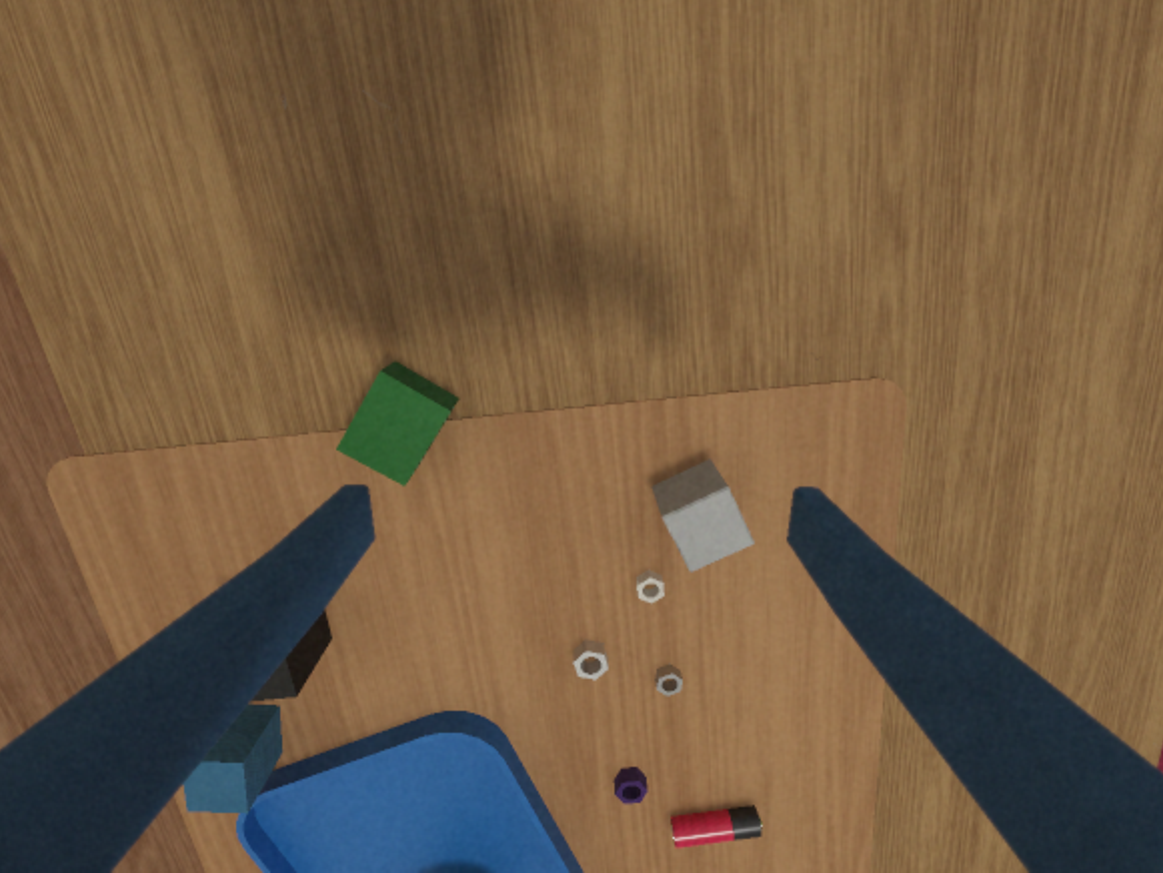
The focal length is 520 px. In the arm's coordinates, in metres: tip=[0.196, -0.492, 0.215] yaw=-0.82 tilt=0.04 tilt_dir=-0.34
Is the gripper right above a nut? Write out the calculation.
Nut: at (649, 593)
Where the gripper would land: (576, 384)
Offset right in the picture ≈ 0.038 m
Offset up in the picture ≈ -0.106 m
Picture right, in the arm's axes = (cos(yaw), sin(yaw)) = (cos(-0.82), sin(-0.82)) = (0.682, -0.731)
Picture up, in the arm's axes = (-sin(yaw), cos(yaw)) = (0.731, 0.682)
Move = offset right * picture right + offset up * picture up = 0.038 * (0.682, -0.731) + (-0.106) * (0.731, 0.682) = (-0.052, -0.100) m
Target = tip + move = (0.196, -0.492) + (-0.052, -0.100) = (0.144, -0.592) m
Length of the move = sqrt((-0.052)^2 + (-0.100)^2) = 0.113 m
Lined up (within 0.02 m)? 0.113 >= 0.02, so no
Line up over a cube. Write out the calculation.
Cube: at (701, 515)
Where the gripper would land: (576, 384)
Offset right in the picture ≈ 0.053 m
Offset up in the picture ≈ -0.048 m
Picture right, in the arm's axes = (cos(yaw), sin(yaw)) = (cos(-0.82), sin(-0.82)) = (0.682, -0.731)
Picture up, in the arm's axes = (-sin(yaw), cos(yaw)) = (0.731, 0.682)
Move = offset right * picture right + offset up * picture up = 0.053 * (0.682, -0.731) + (-0.048) * (0.731, 0.682) = (0.001, -0.071) m
Target = tip + move = (0.196, -0.492) + (0.001, -0.071) = (0.197, -0.563) m
Length of the move = sqrt(0.001^2 + (-0.071)^2) = 0.071 m
Lined up before the move (within 0.02 m)? 0.071 >= 0.02, so no
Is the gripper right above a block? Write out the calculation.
Block: at (397, 423)
Where the gripper would land: (576, 384)
Offset right in the picture ≈ -0.074 m
Offset up in the picture ≈ -0.010 m
Picture right, in the arm's axes = (cos(yaw), sin(yaw)) = (cos(-0.82), sin(-0.82)) = (0.682, -0.731)
Picture up, in the arm's axes = (-sin(yaw), cos(yaw)) = (0.731, 0.682)
Move = offset right * picture right + offset up * picture up = -0.074 * (0.682, -0.731) + (-0.010) * (0.731, 0.682) = (-0.058, 0.047) m
Target = tip + move = (0.196, -0.492) + (-0.058, 0.047) = (0.138, -0.445) m
Length of the move = sqrt((-0.058)^2 + 0.047^2) = 0.075 m
Lined up (within 0.02 m)? 0.075 >= 0.02, so no
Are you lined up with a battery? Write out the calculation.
Battery: at (715, 825)
Where the gripper would land: (576, 384)
Offset right in the picture ≈ 0.080 m
Offset up in the picture ≈ -0.255 m
Picture right, in the arm's axes = (cos(yaw), sin(yaw)) = (cos(-0.82), sin(-0.82)) = (0.682, -0.731)
Picture up, in the arm's axes = (-sin(yaw), cos(yaw)) = (0.731, 0.682)
Move = offset right * picture right + offset up * picture up = 0.080 * (0.682, -0.731) + (-0.255) * (0.731, 0.682) = (-0.132, -0.232) m
Target = tip + move = (0.196, -0.492) + (-0.132, -0.232) = (0.064, -0.724) m
Length of the move = sqrt((-0.132)^2 + (-0.232)^2) = 0.267 m
Lined up (within 0.02 m)? 0.267 >= 0.02, so no
